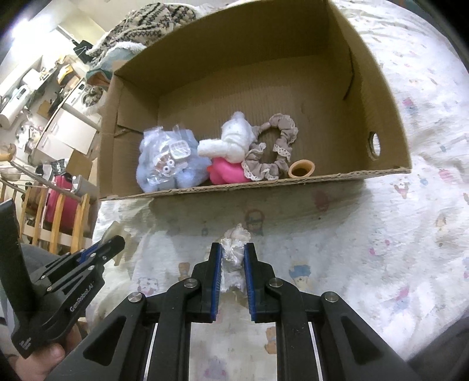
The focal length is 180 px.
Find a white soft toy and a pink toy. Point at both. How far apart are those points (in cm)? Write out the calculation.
White soft toy: pixel (231, 140), depth ≈ 15.7 cm
Pink toy: pixel (225, 173), depth ≈ 17.4 cm
Offset in the image plane ≈ 2.8 cm
Depth offset = 17.4 − 15.7 = 1.7 cm
Total distance = √(offset in the image plane² + depth offset²) = √(2.8² + 1.7²) = 3.3 cm
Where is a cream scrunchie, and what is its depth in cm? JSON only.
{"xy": [234, 255], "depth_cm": 11.4}
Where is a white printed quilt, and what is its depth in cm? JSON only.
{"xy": [381, 234], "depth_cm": 11.6}
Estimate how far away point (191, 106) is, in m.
0.231
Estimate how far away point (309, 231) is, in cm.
15.0
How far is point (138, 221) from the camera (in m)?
0.233
